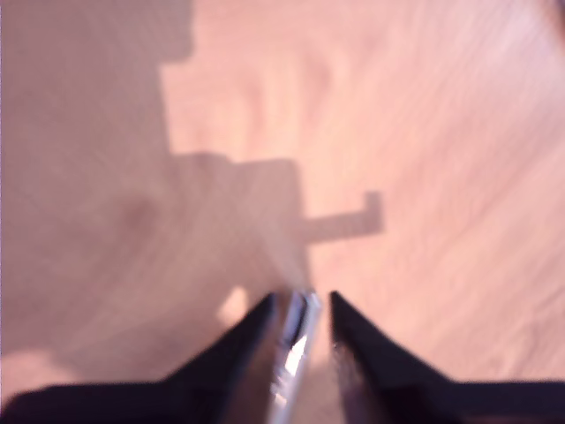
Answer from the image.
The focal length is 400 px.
Would you say the point at (223, 247) or the point at (86, 392) is farther from the camera?
=> Given the point at (223, 247) and the point at (86, 392), the farther one from the lens is the point at (223, 247).
Depth reading at the point at (239, 50), in millimetres? Roughly is fine.
=> Seen from the camera, the point at (239, 50) lies at a depth of 181 mm.
Give the depth of the point at (275, 260) relative to the camera. Report lengths in millimetres. Roughly is fine.
=> The point at (275, 260) has a depth from the camera of 192 mm.
does the point at (536, 141) sit closer to the lens than the point at (90, 153) does
=> No.
